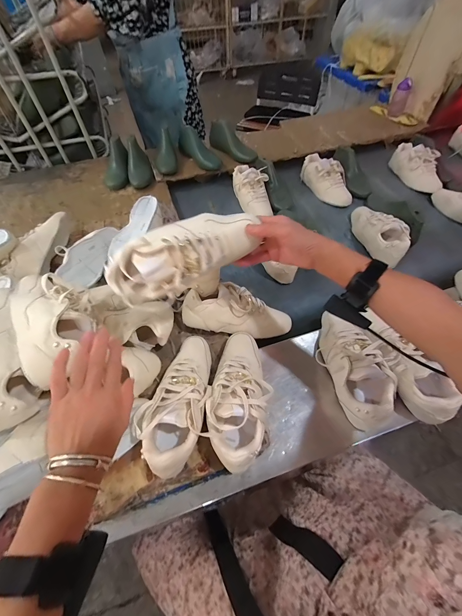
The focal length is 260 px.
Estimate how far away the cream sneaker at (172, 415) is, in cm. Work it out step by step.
Edges: (210, 349), (146, 462)
Physical size across the view ≈ 23.5 cm
Size in the image = sqrt((210 - 146)^2 + (462 - 349)^2) = 130 px
Distance = focal length * physical size / size in the image = 260 * 23.5 / 130 = 47.0 cm
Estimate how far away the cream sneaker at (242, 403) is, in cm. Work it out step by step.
Edges: (244, 333), (232, 473)
Physical size across the view ≈ 25.4 cm
Size in the image = sqrt((244 - 232)^2 + (473 - 333)^2) = 141 px
Distance = focal length * physical size / size in the image = 260 * 25.4 / 141 = 46.8 cm
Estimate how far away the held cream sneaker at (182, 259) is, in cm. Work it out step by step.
Edges: (114, 291), (255, 217)
Physical size across the view ≈ 24.2 cm
Size in the image = sqrt((255 - 114)^2 + (291 - 217)^2) = 159 px
Distance = focal length * physical size / size in the image = 260 * 24.2 / 159 = 39.6 cm
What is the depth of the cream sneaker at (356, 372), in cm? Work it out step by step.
Edges: (324, 312), (382, 423)
Physical size across the view ≈ 24.5 cm
Size in the image = sqrt((382 - 324)^2 + (423 - 312)^2) = 125 px
Distance = focal length * physical size / size in the image = 260 * 24.5 / 125 = 51.0 cm
